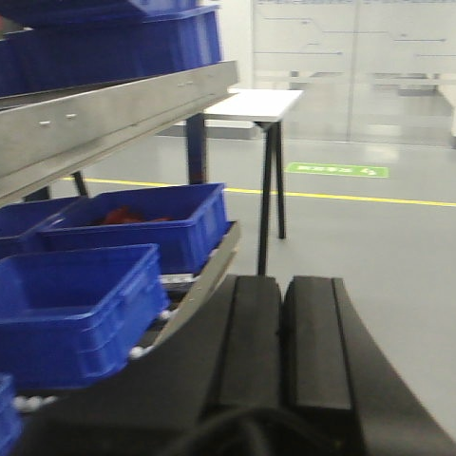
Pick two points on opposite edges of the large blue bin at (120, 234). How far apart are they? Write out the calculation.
Real span: about 53.1 cm
Opposite edges: (45, 240), (227, 226)
Span in the image = sqrt((227 - 45)^2 + (240 - 226)^2) = 183 px
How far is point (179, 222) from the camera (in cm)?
117.8
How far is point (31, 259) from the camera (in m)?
1.09
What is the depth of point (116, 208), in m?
1.47
